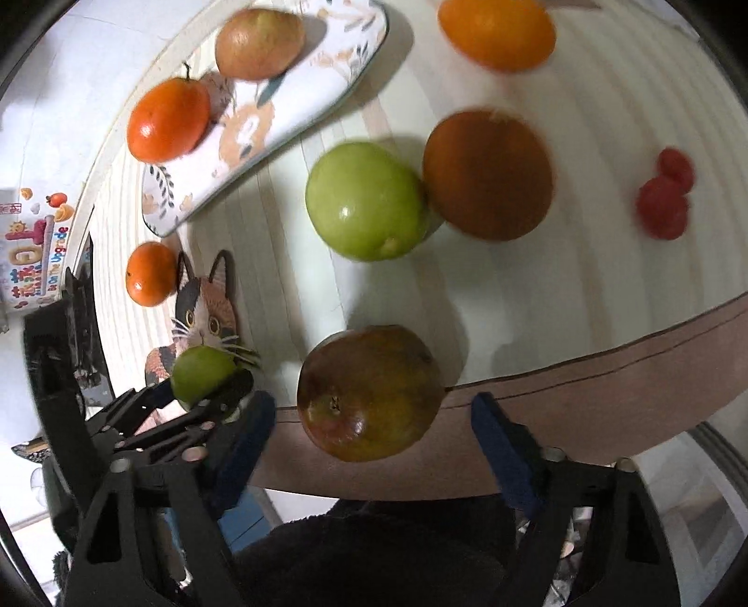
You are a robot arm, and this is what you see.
Should someone behind the camera, looking the same way, grab the dark orange fruit @ (489,175) with their right or left hand if they want to reach across their body?
A) left B) right
-> A)
If the dark orange fruit @ (489,175) started tipping sideways toward the red-green apple @ (369,392), which side of the dark orange fruit @ (489,175), right or left as the camera sees it, would need a brace?
A) right B) left
-> B)
With a gradient filter shading the lower part of the frame, which of the dark orange fruit @ (489,175) or the red-green apple @ (369,392) receives heavier shading?
A) the dark orange fruit B) the red-green apple
-> B)
Which has less clearance from the photo's bottom edge, the red-green apple @ (369,392) or the dark orange fruit @ (489,175)?
A) the dark orange fruit B) the red-green apple
-> B)
